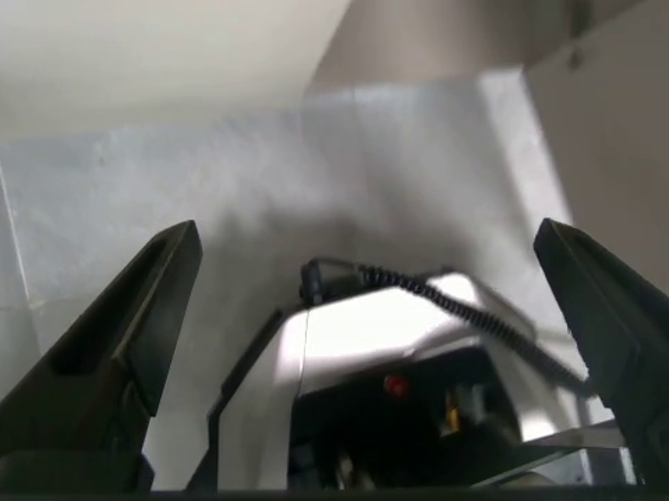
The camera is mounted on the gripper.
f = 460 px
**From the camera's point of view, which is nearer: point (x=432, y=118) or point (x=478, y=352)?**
point (x=478, y=352)

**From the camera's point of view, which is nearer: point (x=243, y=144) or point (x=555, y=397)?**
point (x=555, y=397)

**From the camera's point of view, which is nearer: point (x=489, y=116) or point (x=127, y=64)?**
point (x=127, y=64)

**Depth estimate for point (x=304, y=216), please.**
0.790 m

